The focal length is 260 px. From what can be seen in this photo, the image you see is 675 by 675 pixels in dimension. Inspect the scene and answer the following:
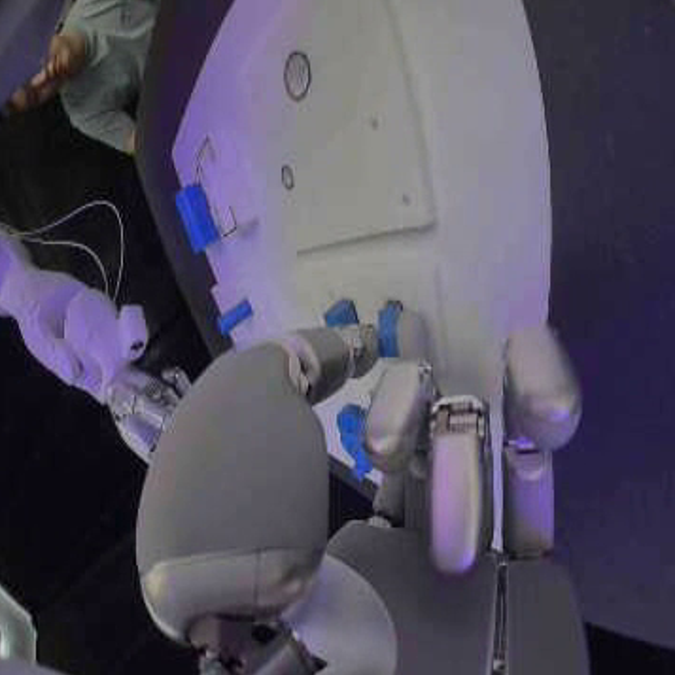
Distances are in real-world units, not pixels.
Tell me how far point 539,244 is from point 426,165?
2.16 inches

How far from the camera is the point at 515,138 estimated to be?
7.3 centimetres

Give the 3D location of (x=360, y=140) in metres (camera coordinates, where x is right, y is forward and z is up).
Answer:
(0.009, 0.111, 0.075)

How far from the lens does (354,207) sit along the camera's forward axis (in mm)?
131

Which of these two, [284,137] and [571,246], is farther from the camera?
[284,137]

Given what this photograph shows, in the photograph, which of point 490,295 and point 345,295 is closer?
point 490,295

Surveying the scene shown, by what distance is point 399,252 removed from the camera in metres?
0.13

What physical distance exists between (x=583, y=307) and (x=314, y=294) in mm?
167

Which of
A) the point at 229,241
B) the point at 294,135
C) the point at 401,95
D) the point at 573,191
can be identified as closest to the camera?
the point at 573,191

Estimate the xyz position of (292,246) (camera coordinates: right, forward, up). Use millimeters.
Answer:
(-33, 181, 52)

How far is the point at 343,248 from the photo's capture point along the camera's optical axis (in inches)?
6.19

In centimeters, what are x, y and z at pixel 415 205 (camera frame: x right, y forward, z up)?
(3.4, 10.8, 4.9)

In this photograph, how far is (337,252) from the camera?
0.16 m

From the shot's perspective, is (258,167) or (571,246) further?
(258,167)

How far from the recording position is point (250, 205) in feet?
0.65

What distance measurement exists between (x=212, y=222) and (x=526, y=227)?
282mm

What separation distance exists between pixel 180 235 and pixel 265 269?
27.5 cm

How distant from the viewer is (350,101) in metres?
0.10

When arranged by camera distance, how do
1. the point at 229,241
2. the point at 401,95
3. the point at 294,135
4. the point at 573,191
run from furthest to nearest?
the point at 229,241 → the point at 294,135 → the point at 401,95 → the point at 573,191

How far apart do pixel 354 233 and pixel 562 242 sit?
10.1cm

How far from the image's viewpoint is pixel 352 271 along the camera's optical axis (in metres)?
0.16

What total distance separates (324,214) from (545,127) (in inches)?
4.59

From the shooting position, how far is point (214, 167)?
18.6cm
